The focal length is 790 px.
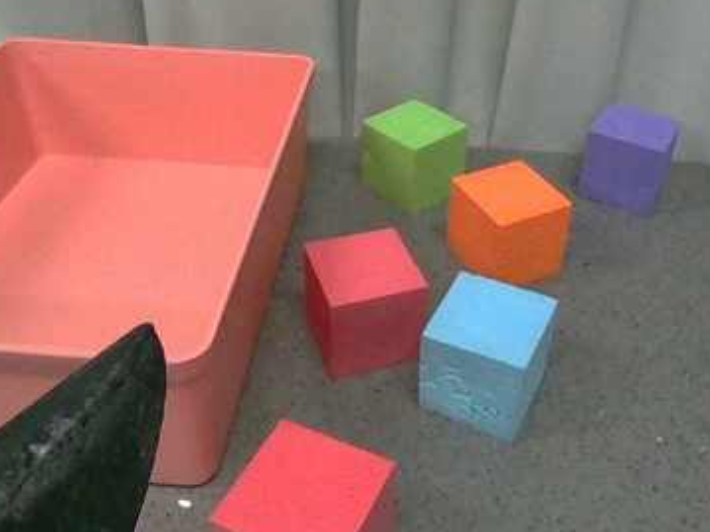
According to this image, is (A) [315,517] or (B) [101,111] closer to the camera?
(A) [315,517]

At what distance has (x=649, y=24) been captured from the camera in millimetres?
639

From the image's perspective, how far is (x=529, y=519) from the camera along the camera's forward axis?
405mm

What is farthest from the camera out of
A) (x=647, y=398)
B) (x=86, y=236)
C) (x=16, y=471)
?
(x=86, y=236)

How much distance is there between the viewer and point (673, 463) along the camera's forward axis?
43.3cm

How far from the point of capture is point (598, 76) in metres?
0.655

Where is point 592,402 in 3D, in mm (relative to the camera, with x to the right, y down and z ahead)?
(142, 81, 468)

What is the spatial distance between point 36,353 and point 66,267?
8.80 inches

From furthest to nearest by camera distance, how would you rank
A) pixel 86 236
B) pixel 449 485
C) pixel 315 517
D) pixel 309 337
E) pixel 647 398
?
pixel 86 236, pixel 309 337, pixel 647 398, pixel 449 485, pixel 315 517

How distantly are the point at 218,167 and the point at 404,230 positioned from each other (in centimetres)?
17.4

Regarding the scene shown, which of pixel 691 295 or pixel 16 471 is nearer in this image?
pixel 16 471

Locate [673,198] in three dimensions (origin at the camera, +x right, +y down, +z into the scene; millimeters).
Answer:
(269, -56, 645)

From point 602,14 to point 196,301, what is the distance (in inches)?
15.38

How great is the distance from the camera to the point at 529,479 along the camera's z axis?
425 millimetres

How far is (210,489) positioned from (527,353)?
0.584 ft

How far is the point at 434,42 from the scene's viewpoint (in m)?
0.659

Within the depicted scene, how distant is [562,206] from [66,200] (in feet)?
1.245

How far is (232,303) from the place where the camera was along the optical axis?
397 millimetres

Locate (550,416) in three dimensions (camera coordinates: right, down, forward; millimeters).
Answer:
(115, 87, 460)

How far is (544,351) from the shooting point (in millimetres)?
449

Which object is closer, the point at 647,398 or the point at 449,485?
the point at 449,485

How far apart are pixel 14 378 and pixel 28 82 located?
35.5cm

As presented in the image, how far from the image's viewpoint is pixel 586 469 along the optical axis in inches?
16.91
